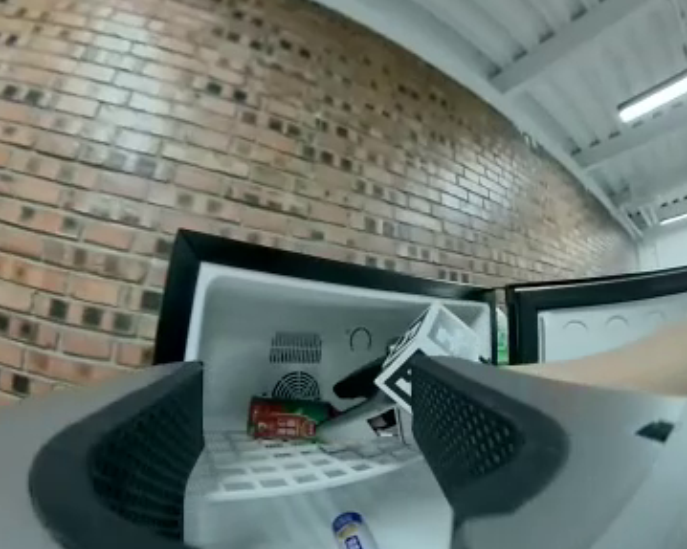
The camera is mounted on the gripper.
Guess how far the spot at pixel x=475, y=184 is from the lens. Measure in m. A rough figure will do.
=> That's 1.31 m.
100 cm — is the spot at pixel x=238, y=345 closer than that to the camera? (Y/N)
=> Y.
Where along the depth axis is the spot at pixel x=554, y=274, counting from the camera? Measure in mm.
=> Roughly 1675 mm.
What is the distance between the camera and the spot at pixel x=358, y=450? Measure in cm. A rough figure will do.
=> About 37 cm from the camera.
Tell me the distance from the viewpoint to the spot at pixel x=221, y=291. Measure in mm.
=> 240 mm, roughly.
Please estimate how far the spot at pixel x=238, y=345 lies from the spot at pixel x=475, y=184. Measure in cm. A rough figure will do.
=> I'd say 132 cm.
